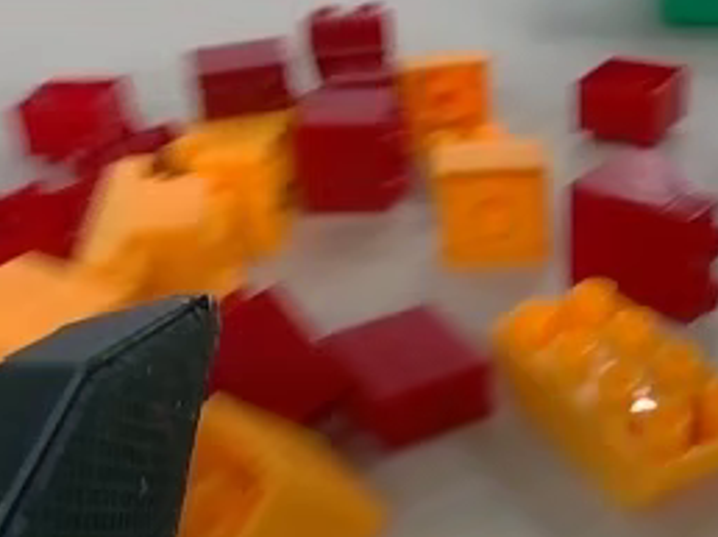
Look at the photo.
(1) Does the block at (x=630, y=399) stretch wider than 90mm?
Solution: no
